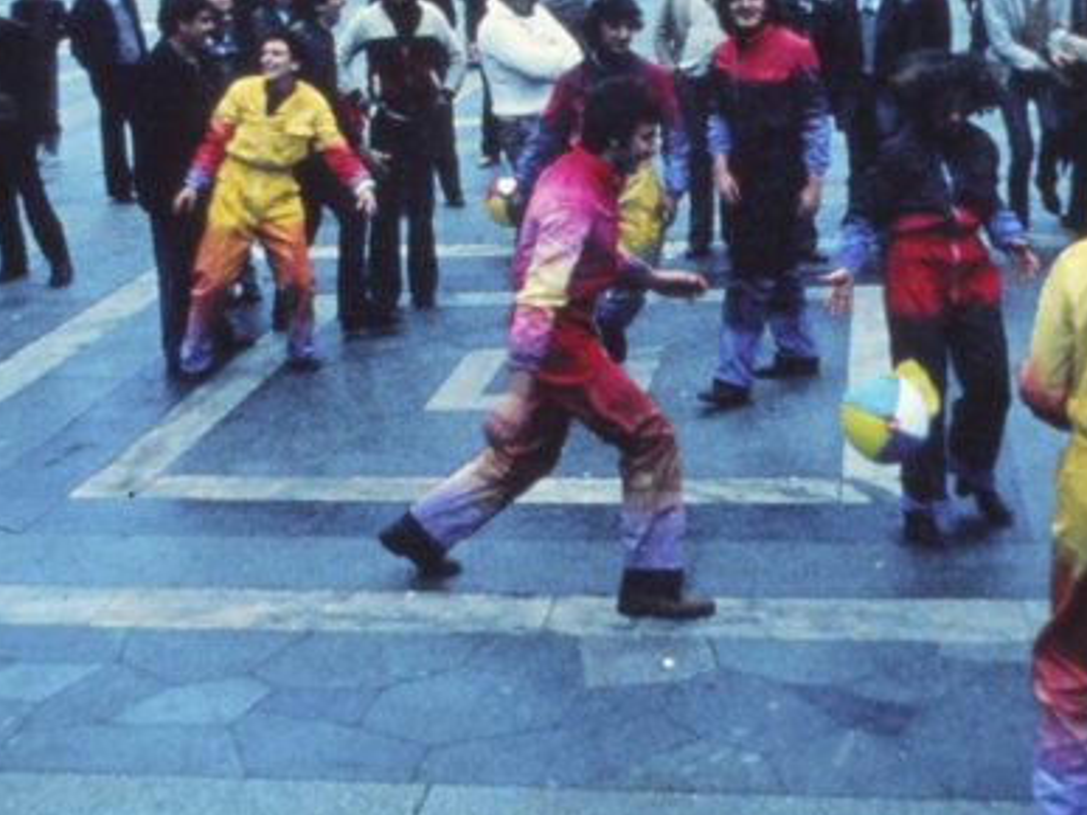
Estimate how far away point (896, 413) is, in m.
4.117
